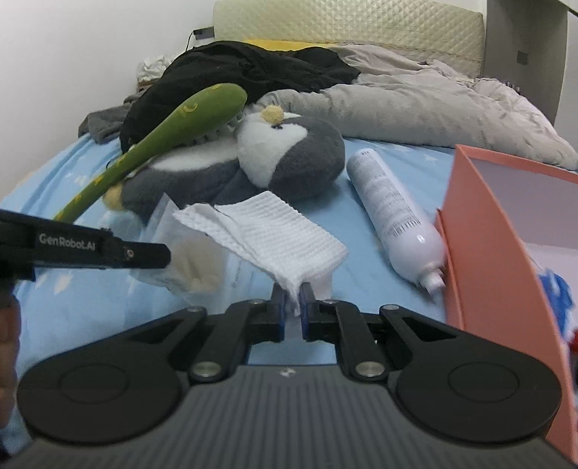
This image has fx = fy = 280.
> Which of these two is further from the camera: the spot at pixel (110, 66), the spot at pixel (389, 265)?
the spot at pixel (110, 66)
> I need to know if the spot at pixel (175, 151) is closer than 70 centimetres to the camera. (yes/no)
yes
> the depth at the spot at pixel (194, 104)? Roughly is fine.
29 centimetres
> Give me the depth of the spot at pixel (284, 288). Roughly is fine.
13 centimetres
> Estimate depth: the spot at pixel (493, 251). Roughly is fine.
16 centimetres
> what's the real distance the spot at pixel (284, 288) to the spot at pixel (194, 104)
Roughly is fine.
27 centimetres
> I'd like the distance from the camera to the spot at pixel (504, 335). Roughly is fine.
12 centimetres
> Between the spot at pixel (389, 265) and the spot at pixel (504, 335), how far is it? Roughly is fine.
16 centimetres
